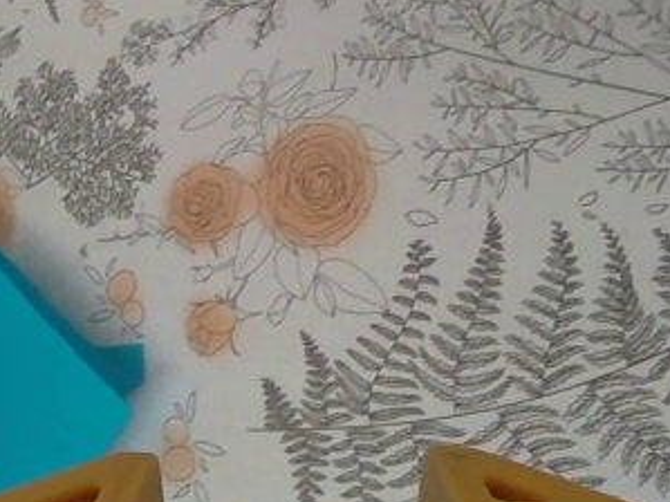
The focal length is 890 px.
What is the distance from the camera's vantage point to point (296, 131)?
27.6cm

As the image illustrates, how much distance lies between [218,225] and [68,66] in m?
0.093

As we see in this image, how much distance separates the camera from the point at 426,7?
260mm

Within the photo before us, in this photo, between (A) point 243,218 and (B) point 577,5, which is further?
(A) point 243,218

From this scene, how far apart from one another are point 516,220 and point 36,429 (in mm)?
172

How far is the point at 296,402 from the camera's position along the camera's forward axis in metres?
0.269

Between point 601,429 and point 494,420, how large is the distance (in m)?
0.027

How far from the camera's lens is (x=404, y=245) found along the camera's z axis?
0.844 feet

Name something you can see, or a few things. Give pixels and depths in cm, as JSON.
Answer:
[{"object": "paper", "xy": [3, 386], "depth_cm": 30.3}]

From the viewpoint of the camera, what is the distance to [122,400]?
28.4 cm

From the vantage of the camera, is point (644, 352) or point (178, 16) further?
point (178, 16)

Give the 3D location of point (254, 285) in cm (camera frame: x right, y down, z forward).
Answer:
(-2.6, 1.0, 27.8)

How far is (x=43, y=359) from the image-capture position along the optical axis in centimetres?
29.5

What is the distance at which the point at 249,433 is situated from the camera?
275 millimetres

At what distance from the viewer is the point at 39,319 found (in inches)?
11.69

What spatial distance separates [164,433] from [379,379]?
78 mm

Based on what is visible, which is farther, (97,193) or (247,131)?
(97,193)

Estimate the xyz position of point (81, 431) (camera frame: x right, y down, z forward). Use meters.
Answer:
(-0.082, 0.058, 0.288)
